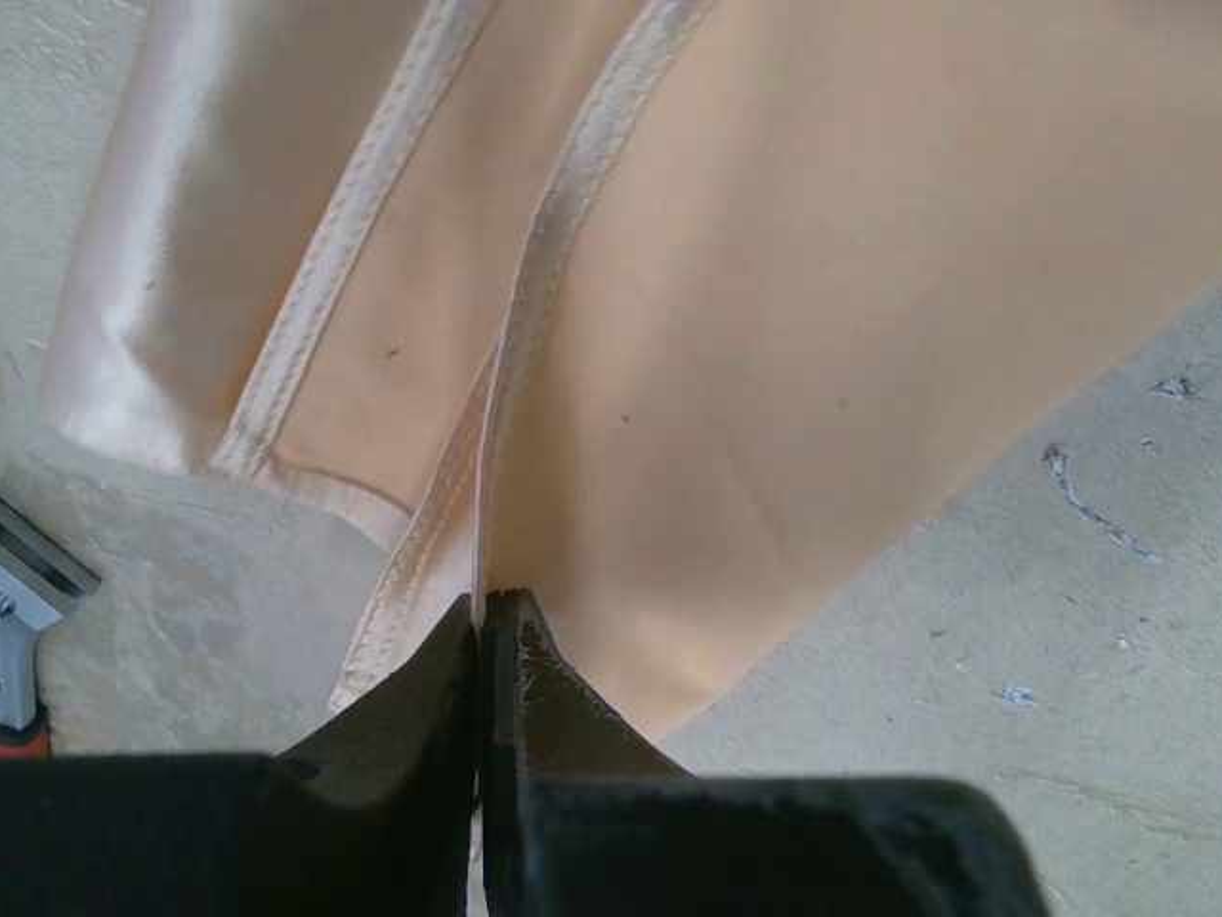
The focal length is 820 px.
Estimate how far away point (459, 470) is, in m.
0.158
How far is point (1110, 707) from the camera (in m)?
0.163
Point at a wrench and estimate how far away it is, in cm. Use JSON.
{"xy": [8, 583], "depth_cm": 21.2}
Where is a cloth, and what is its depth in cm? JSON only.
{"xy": [615, 285], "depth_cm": 13.6}
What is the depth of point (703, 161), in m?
0.124
